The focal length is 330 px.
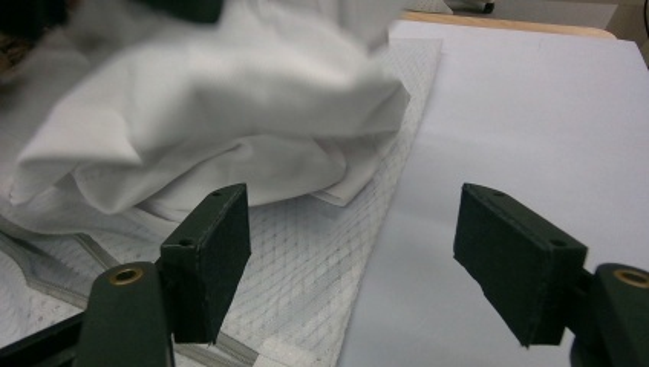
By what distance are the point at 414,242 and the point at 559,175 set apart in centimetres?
10.8

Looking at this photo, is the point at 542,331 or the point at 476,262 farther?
the point at 476,262

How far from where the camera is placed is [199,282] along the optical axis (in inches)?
2.69

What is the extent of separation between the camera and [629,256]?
16.6cm

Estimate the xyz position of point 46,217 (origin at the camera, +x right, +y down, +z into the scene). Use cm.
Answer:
(-17.3, 2.2, 20.6)

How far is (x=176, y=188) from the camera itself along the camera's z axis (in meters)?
0.187

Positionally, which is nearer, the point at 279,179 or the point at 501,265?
the point at 501,265

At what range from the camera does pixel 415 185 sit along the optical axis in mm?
209

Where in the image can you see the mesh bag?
(306, 268)

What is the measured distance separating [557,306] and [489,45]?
1.064 feet

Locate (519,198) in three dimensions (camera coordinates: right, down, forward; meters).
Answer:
(0.116, 0.009, 0.197)

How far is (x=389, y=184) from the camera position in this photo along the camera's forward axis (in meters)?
0.210

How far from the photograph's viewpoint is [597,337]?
0.199 ft

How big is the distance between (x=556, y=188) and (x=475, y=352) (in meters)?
0.117

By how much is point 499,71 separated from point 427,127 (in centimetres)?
10.8

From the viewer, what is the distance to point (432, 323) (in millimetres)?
152

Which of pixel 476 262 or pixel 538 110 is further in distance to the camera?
pixel 538 110

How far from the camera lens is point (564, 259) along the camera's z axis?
0.066m
